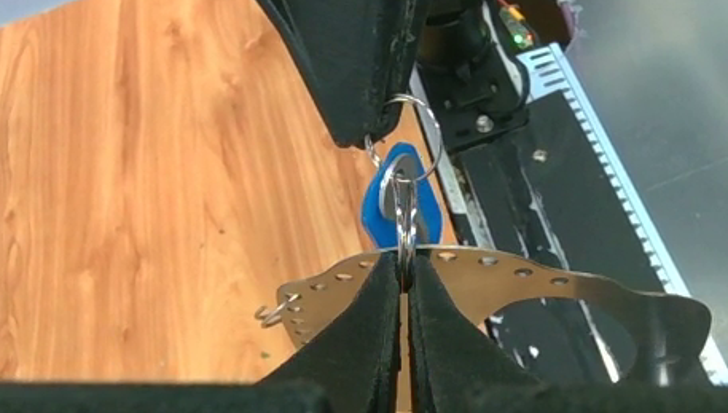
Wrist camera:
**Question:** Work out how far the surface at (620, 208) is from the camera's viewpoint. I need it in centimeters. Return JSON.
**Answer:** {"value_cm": 48}

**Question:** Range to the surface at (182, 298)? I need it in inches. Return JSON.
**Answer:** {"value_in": 21}

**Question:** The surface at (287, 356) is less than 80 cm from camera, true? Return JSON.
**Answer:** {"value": true}

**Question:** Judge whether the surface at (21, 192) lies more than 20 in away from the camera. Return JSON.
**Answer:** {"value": true}

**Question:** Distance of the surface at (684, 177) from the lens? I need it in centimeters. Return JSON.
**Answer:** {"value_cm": 48}

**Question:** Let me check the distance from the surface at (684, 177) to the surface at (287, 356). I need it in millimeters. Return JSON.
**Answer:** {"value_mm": 310}

